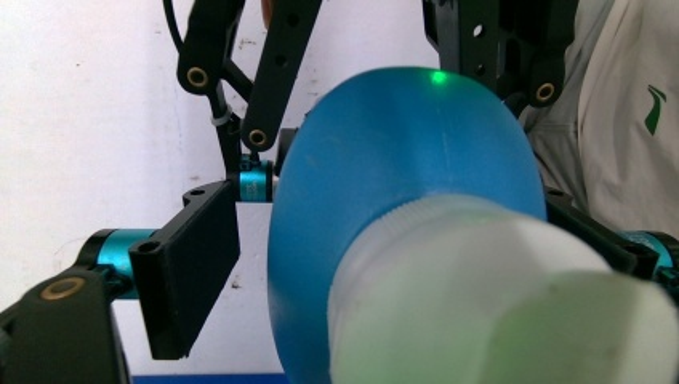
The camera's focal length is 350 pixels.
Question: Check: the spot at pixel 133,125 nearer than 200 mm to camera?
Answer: No

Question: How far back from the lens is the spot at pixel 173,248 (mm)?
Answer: It's 72 mm away.

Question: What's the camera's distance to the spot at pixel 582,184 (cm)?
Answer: That's 41.9 cm.

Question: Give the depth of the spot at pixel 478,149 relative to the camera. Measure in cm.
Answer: I'd estimate 6.0 cm.

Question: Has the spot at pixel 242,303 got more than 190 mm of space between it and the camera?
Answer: Yes

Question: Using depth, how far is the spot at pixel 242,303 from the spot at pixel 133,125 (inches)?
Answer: It's about 7.1 in.

